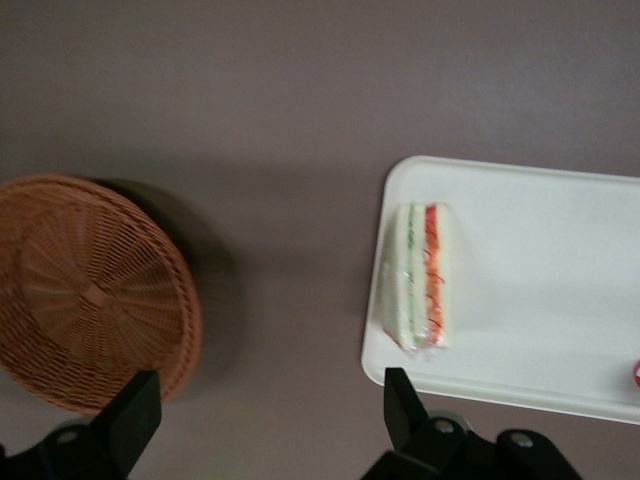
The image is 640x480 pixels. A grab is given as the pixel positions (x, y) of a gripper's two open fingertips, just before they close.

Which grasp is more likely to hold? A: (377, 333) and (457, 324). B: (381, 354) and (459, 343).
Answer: A

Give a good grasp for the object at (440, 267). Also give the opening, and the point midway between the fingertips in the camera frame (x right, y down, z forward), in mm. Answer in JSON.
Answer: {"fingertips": [[384, 287], [460, 298]], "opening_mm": 79, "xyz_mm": [104, 50, 406]}

